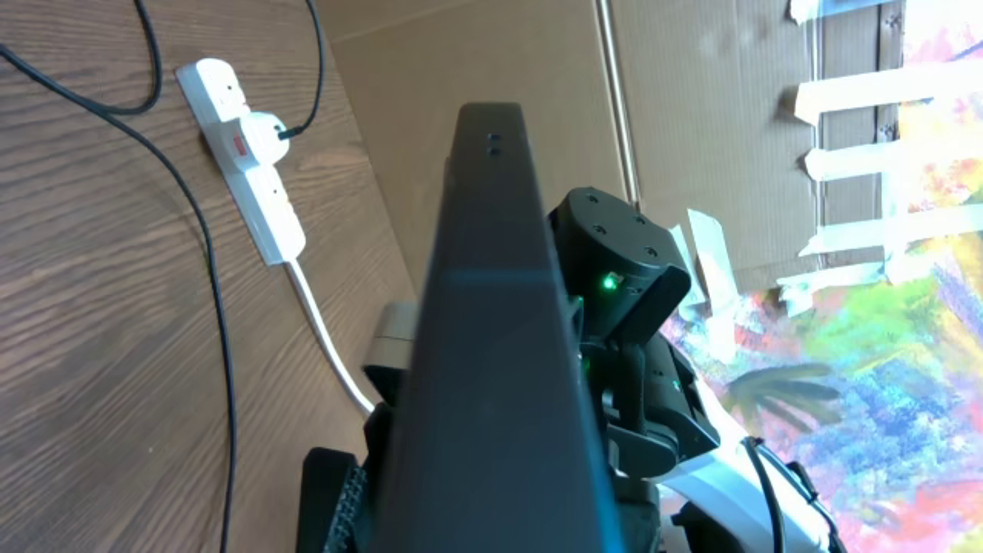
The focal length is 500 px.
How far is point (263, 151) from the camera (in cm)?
47.4
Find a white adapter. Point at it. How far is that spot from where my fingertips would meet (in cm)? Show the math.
Where the fingertips would meet: at (487, 454), depth ≈ 9.5 cm
White adapter: at (240, 129), depth ≈ 45.6 cm
Ahead = object depth - fingertip depth = 45.6 - 9.5 = 36.1 cm
Right of the fingertips ≈ -23.1 cm
Down from the fingertips ≈ -17.0 cm
Straight-line distance = sqrt(ahead^2 + right^2 + down^2) = sqrt(36.1^2 + (-23.1)^2 + (-17.0)^2) = 46.1 cm
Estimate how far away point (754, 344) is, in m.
1.020
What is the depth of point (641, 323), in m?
0.248
